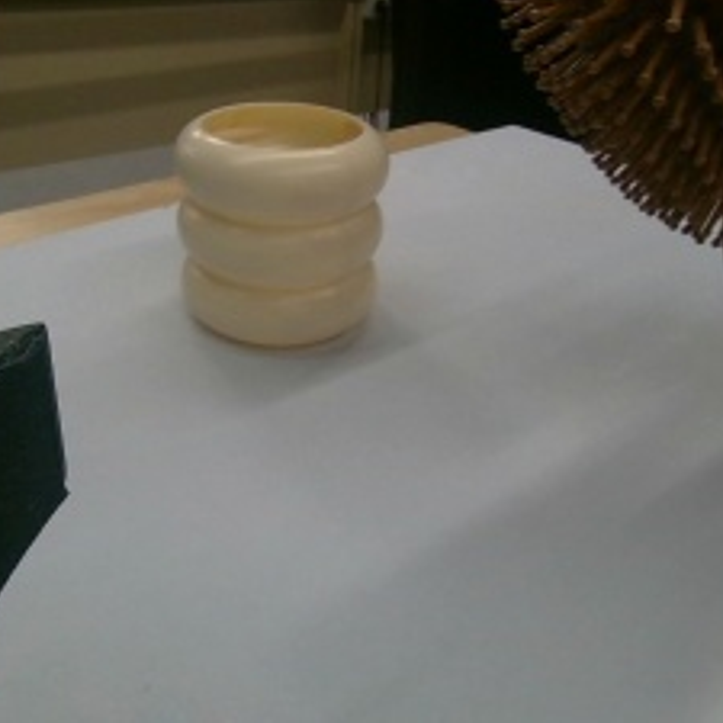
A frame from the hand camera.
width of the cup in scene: 97 mm
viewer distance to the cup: 310 mm
